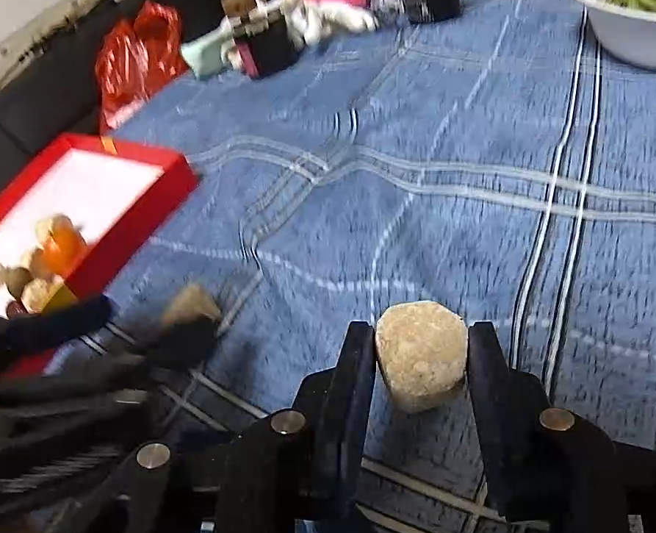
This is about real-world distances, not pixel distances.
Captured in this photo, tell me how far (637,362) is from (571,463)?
9.3cm

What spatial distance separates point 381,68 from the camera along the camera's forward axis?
1.102ft

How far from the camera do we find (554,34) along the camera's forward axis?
1.009ft

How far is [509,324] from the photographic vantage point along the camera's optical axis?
0.518ft

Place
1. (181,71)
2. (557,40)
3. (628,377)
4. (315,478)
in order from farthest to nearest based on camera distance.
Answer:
(181,71) > (557,40) > (628,377) > (315,478)

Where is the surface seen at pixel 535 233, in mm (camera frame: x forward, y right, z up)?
(183, 90, 14)

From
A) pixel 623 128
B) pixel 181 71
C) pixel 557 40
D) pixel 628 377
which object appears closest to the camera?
pixel 628 377

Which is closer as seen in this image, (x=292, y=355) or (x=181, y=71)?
(x=292, y=355)

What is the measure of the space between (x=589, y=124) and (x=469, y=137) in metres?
0.073

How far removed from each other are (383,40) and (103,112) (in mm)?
810

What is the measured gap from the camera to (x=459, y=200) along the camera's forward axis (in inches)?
8.22

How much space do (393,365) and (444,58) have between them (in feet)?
0.951

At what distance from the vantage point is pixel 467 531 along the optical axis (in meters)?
0.118

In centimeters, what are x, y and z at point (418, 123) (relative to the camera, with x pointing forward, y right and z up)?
(25.5, 5.2, 8.4)

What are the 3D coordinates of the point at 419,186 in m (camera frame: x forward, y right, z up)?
(0.223, 0.046, 0.040)

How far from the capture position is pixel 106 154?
394mm

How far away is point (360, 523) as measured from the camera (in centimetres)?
12.3

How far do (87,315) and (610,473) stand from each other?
0.217 meters

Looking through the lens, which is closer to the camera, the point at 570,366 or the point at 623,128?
the point at 570,366

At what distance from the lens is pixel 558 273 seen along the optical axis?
16.5cm

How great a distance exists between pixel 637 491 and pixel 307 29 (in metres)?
0.432

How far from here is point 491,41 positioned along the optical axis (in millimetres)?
324
